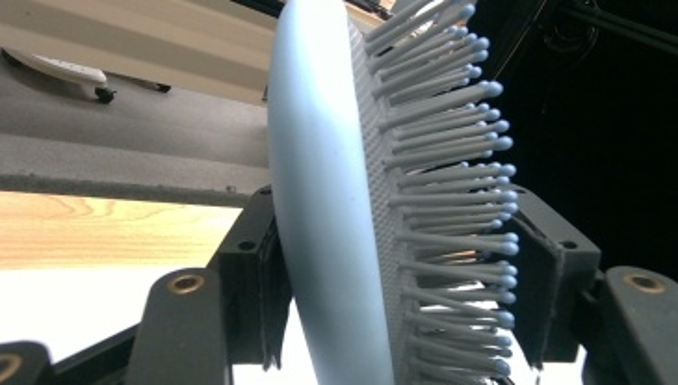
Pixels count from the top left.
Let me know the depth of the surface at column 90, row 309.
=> ~8.8 inches
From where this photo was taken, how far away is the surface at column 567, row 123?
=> ~49.1 inches
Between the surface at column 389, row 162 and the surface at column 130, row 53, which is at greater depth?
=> the surface at column 130, row 53
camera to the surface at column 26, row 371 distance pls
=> ~2.2 inches
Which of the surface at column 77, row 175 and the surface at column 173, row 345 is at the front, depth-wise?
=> the surface at column 173, row 345
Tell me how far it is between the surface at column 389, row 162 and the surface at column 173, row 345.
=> ~2.1 inches
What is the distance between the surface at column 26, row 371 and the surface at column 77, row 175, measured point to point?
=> ~53.9 inches
